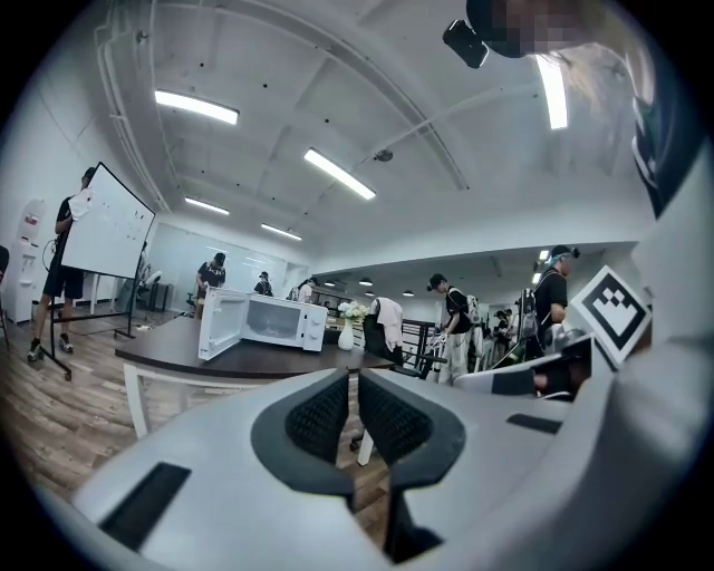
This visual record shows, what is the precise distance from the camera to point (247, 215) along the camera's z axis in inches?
190.46

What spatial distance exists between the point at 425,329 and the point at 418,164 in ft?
9.79

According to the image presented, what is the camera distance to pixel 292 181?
368.7 centimetres

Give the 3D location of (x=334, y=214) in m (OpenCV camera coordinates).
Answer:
(-0.711, -2.212, 5.002)

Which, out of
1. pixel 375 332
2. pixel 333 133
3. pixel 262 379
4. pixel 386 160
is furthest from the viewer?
pixel 333 133

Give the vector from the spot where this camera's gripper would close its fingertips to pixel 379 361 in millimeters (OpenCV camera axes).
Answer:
(124, 389, 807)

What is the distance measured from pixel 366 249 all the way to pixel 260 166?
11.085ft

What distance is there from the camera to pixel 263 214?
5.13 meters

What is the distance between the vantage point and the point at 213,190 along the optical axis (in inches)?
145.29

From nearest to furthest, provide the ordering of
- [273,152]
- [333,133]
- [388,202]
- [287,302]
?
[287,302] < [333,133] < [273,152] < [388,202]

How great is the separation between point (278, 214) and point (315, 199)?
1.63 m

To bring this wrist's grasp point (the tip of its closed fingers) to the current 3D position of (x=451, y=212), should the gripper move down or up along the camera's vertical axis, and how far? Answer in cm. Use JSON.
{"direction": "up", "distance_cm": 143.8}

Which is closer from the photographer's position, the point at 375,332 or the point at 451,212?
the point at 375,332

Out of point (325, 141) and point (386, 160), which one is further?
point (325, 141)

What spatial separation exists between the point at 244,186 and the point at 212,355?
17.516 feet

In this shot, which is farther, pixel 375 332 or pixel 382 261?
pixel 382 261

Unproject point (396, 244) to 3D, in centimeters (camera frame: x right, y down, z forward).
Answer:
(89.6, -91.9, 369.1)

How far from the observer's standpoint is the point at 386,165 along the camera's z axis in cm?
276.5

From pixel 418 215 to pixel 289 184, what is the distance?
3296mm

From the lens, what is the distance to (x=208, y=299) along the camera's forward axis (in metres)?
0.44

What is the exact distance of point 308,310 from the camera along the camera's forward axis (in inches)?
35.08

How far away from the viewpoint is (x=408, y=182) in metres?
3.07

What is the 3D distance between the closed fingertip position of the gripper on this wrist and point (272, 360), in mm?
675

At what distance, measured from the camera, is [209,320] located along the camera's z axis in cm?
43.8

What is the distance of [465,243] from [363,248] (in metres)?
2.65

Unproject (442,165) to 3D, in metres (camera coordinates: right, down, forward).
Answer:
(1.405, -1.976, 2.256)

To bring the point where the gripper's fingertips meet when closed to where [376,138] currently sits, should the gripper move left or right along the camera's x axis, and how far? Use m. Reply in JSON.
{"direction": "right", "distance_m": 0.318}
